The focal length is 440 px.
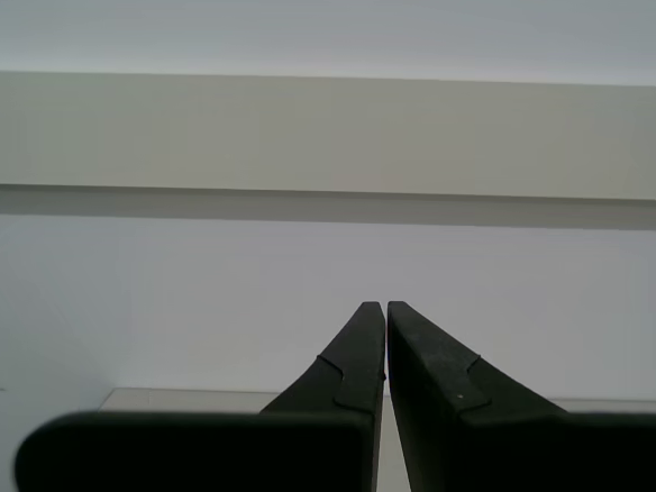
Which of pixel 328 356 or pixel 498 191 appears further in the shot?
pixel 498 191

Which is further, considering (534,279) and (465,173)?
(534,279)

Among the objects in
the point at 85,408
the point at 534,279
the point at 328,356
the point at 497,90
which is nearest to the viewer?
the point at 328,356

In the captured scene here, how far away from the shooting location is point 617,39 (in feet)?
1.47

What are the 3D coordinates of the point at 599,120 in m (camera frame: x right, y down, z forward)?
(0.278, -0.128, 0.442)

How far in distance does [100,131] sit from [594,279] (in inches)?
23.70

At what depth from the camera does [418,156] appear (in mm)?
452

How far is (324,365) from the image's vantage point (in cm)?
7.1

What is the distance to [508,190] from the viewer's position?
46.6cm

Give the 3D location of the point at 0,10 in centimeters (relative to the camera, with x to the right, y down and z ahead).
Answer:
(-32.1, -23.1, 44.2)

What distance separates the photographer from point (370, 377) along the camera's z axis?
0.217ft

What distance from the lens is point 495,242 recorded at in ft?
1.76

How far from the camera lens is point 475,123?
1.440 feet

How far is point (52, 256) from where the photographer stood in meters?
0.54

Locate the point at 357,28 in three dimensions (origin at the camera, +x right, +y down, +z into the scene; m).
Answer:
(0.030, -0.220, 0.445)

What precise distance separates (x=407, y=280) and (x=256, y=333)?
206 millimetres

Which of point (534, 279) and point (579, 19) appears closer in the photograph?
point (579, 19)

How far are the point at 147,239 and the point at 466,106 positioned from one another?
389 mm

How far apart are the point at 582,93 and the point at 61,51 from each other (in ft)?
1.73

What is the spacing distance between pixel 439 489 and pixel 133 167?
1.526 feet

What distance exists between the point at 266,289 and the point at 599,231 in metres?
0.42

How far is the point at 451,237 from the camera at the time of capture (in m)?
0.54

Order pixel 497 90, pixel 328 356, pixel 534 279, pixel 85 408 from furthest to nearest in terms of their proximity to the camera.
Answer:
1. pixel 85 408
2. pixel 534 279
3. pixel 497 90
4. pixel 328 356
